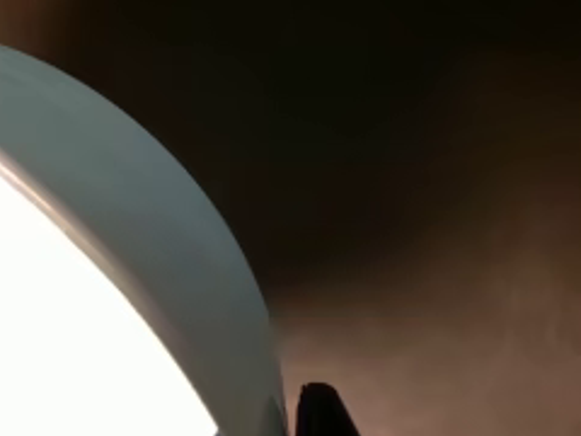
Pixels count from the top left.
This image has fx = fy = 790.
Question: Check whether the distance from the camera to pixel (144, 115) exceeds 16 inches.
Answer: No.

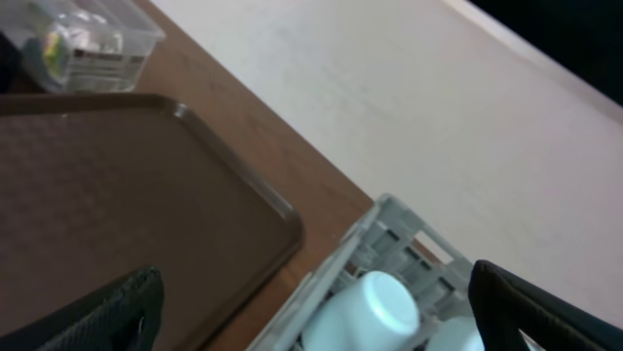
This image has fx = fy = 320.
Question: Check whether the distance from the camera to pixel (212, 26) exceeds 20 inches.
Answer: Yes.

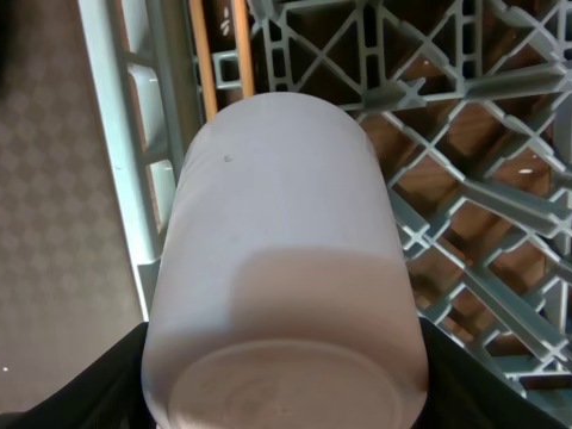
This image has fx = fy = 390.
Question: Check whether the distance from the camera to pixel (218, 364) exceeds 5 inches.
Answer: No.

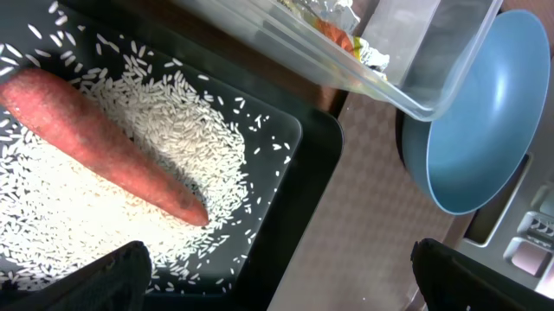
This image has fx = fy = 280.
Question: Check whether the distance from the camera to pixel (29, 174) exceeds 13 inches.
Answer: No.

